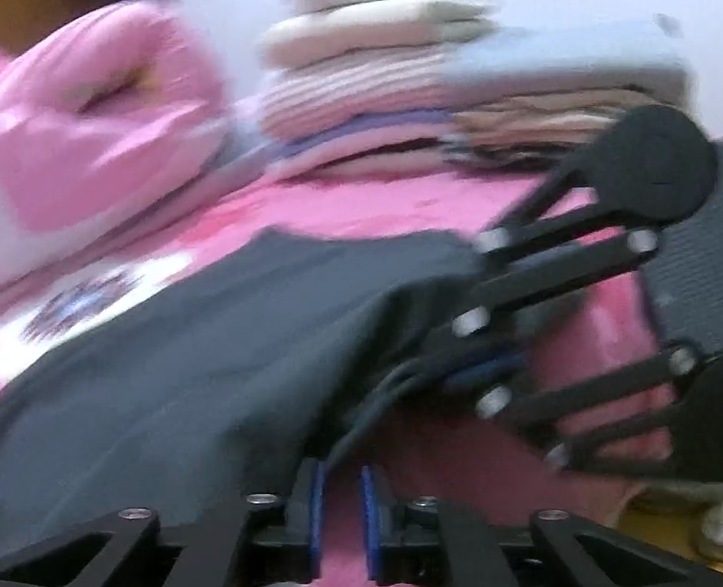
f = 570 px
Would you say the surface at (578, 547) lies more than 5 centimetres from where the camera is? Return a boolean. true
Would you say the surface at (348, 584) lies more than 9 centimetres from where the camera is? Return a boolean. true
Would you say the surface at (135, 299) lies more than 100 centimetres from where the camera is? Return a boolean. false
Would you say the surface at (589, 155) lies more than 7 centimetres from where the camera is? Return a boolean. true
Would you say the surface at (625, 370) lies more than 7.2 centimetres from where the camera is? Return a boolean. true
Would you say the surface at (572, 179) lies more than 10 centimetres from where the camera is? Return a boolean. true
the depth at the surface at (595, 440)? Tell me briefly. I'd say 16 centimetres.
